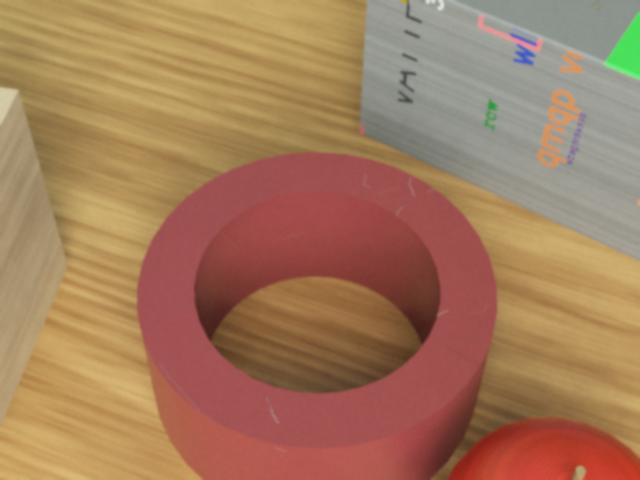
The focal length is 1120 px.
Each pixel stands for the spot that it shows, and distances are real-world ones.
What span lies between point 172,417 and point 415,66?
155mm

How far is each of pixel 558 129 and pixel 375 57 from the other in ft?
0.24

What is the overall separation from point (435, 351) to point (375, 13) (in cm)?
13.2

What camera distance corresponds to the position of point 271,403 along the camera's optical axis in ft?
1.05

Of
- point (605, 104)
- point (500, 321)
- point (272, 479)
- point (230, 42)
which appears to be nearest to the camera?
point (272, 479)

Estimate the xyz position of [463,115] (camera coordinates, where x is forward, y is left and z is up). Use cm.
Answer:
(41.0, -5.2, 4.5)

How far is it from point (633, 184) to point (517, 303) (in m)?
0.06

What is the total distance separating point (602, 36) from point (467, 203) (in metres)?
0.09

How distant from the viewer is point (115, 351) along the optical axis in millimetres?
387

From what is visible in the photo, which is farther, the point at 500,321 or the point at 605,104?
the point at 500,321

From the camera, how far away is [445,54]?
39.4 cm

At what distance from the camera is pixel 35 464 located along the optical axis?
0.36 m

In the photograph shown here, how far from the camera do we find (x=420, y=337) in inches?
15.34

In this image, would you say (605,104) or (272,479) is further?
(605,104)

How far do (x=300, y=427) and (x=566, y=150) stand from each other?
14.7 centimetres

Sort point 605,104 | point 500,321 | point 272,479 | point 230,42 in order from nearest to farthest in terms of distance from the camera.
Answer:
point 272,479, point 605,104, point 500,321, point 230,42

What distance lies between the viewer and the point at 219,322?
15.48 inches

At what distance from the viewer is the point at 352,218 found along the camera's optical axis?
0.38m

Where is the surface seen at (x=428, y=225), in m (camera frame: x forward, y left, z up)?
(0.361, -0.035, 0.005)

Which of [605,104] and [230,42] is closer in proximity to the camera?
[605,104]

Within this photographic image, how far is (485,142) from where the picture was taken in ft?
1.36

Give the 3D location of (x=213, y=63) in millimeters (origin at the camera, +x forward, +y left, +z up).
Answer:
(475, 45, 75)

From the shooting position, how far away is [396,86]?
0.42 metres
